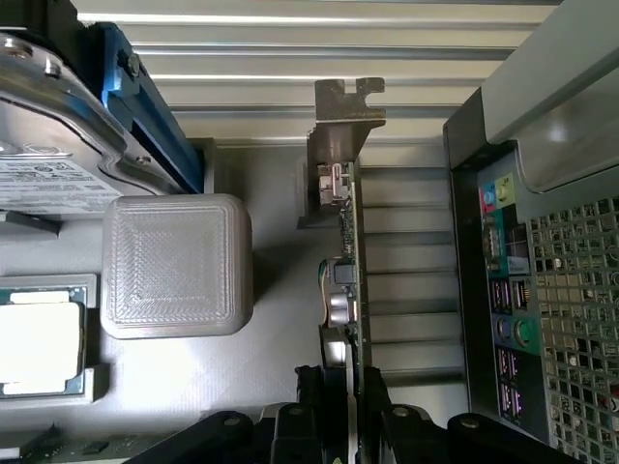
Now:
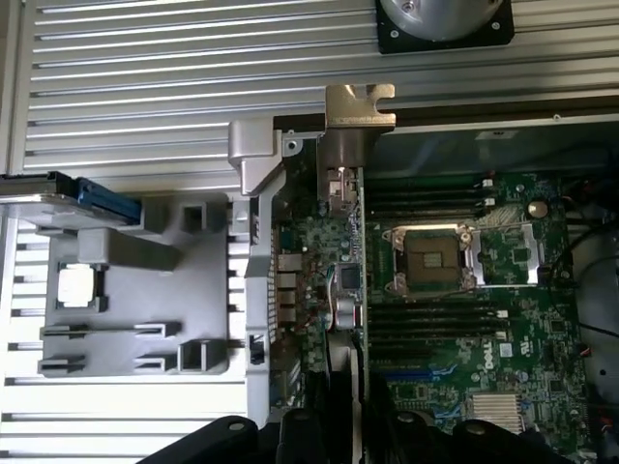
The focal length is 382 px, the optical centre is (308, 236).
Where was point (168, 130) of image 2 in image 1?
[235, 25]
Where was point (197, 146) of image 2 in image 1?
[296, 59]
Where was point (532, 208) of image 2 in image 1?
out of view
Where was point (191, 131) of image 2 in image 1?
[281, 31]
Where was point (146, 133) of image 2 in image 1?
[188, 29]
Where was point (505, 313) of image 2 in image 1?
out of view
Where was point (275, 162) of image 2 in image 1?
out of view
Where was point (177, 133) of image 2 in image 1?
[254, 33]
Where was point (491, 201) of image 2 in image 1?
out of view
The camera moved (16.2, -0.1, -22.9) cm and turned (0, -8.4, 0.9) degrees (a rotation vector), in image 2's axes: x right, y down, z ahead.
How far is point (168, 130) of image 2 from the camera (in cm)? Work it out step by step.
Same point in image 1: (235, 25)
Lens distortion: small
Without the rotation = (235, 25) rotated by (0, 8.4, -0.9) degrees = (289, 29)
Parallax in x = 289 - 168 = 121 px
Pixels from centre = 289 - 308 = -19 px
Depth = (focal length × move right - pixels from centre × move ahead) / parallax = (382 × 16.2 - (-19) × (-22.9)) / 121 = (6188.4 - 435.1) / 121 = 5753.3 / 121 = 47.5 cm
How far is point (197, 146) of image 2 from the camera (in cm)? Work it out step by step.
Same point in image 1: (296, 59)
Lens distortion: small
Without the rotation = (296, 59) rotated by (0, 8.4, -0.9) degrees = (349, 58)
Parallax in x = 349 - 197 = 152 px
Pixels from centre = 349 - 308 = 41 px
Depth = (focal length × move right - pixels from centre × move ahead) / parallax = (382 × 16.2 - 41 × (-22.9)) / 152 = (6188.4 - (-938.9)) / 152 = 7127.3 / 152 = 46.9 cm
